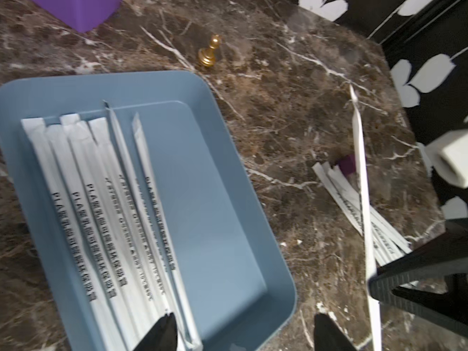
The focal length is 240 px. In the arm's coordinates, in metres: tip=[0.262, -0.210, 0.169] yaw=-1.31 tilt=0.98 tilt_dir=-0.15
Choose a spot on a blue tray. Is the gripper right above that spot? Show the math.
Blue tray: pixel (239, 285)
Going straight down, the gripper lands at: (156, 309)
Gap right in the picture ≈ 0.088 m
Gap up in the picture ≈ 0.021 m
Picture right, in the arm's axes = (cos(yaw), sin(yaw)) = (cos(-1.31), sin(-1.31)) = (0.258, -0.966)
Picture up, in the arm's axes = (-sin(yaw), cos(yaw)) = (0.966, 0.258)
Move = gap right · picture right + gap up · picture up = 0.088 · (0.258, -0.966) + 0.021 · (0.966, 0.258) = (0.043, -0.080) m
New position = tip + move = (0.262, -0.210) + (0.043, -0.080) = (0.305, -0.290) m
Distance to move = √(0.043² + (-0.080)²) = 0.091 m
Lined up (within 0.02 m)? 0.091 ≥ 0.02, so no
